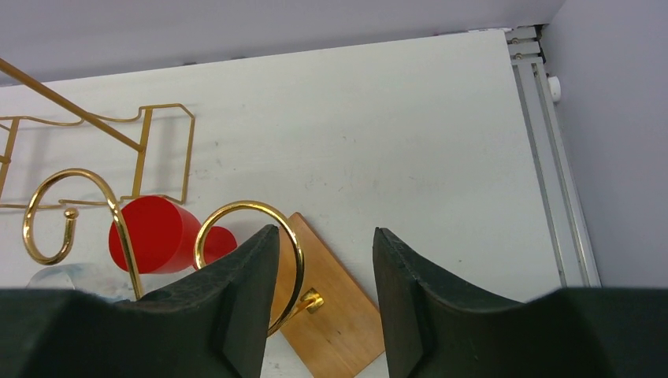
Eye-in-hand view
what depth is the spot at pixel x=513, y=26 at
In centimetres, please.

57.1 cm

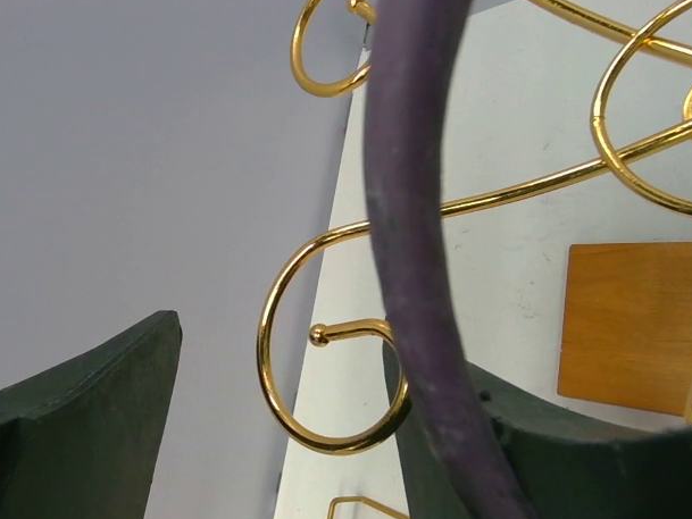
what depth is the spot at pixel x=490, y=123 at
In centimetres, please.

51.3 cm

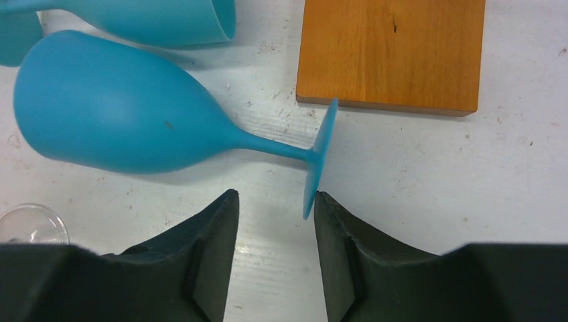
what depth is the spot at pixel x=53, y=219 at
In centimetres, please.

23.1 cm

